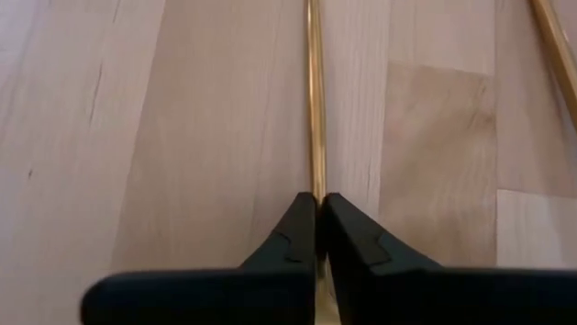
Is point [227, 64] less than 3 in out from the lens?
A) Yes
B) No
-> B) No
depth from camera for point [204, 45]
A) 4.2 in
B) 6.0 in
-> A) 4.2 in
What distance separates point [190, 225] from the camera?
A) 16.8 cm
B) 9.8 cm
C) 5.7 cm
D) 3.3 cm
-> B) 9.8 cm
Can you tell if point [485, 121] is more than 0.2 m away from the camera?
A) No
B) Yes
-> A) No
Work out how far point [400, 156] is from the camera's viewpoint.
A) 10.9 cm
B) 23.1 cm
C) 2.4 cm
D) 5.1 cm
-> A) 10.9 cm
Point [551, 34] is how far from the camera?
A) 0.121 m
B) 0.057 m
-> A) 0.121 m
